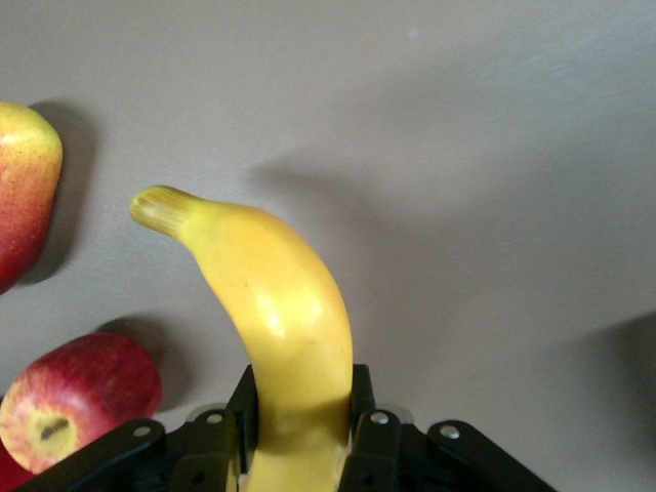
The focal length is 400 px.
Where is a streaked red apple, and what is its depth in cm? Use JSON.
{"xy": [31, 144], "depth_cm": 19.3}
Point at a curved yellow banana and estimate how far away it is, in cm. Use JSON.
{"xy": [274, 286], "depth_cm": 13.2}
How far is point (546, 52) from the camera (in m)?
0.204
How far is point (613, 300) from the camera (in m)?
0.230
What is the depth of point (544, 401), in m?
0.245
